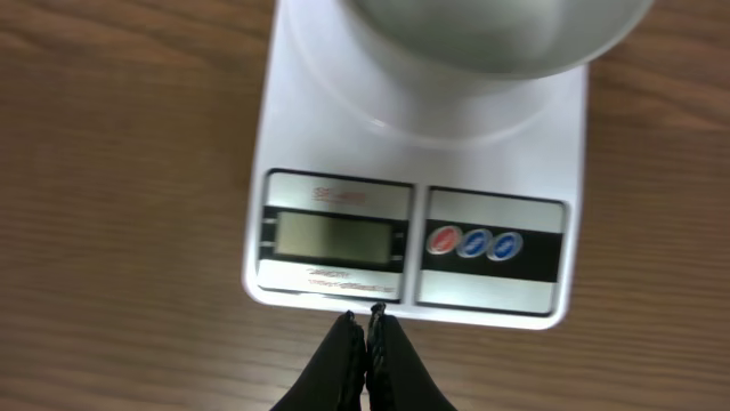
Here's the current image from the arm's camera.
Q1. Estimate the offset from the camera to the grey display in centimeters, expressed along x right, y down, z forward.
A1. (-2.5, 1.3, 16.7)

